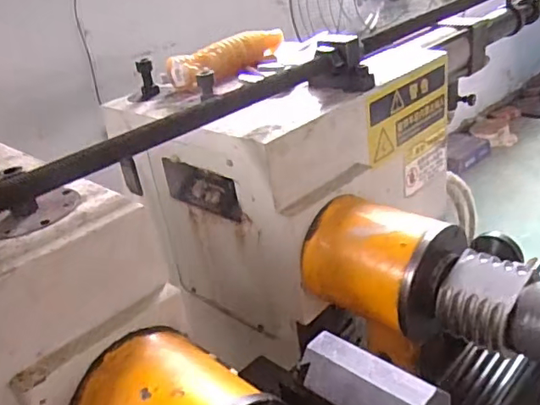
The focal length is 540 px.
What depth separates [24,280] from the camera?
0.410 metres

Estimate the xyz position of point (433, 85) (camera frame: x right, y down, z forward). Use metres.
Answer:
(0.233, -0.166, 0.774)

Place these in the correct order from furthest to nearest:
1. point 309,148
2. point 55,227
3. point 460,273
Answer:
point 309,148
point 460,273
point 55,227

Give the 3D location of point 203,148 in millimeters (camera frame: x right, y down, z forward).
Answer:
(-79, -63, 641)

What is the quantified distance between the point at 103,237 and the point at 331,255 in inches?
9.69

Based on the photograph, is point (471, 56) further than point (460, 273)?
Yes

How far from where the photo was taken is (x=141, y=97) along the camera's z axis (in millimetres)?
798

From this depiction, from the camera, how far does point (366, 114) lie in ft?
2.216

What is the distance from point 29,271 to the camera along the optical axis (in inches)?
16.20

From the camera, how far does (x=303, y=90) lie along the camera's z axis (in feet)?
2.316

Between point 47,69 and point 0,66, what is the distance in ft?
0.446

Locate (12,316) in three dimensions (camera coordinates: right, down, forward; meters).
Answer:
(-0.195, 0.086, 0.411)

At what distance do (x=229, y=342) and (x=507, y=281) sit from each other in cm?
44.8

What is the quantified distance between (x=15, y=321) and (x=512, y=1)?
1317mm

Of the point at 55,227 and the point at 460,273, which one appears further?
the point at 460,273

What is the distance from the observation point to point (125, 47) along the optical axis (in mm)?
1809

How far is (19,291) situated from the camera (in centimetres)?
41.0

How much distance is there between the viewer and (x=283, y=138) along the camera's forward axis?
57.7cm

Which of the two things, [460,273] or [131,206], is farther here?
[460,273]

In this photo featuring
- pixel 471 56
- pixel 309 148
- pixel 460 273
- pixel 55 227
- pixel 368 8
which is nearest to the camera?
pixel 55 227

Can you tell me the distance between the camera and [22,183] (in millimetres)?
460

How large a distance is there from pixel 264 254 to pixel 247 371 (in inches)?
5.39

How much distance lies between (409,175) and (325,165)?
20.8 centimetres
